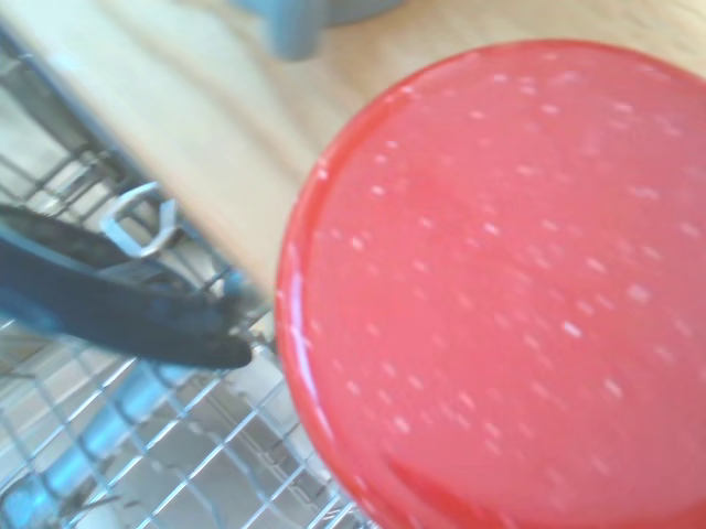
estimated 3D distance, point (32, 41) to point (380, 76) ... 10cm
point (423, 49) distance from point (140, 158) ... 9cm
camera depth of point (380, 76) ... 19cm
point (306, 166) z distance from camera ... 18cm
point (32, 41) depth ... 19cm
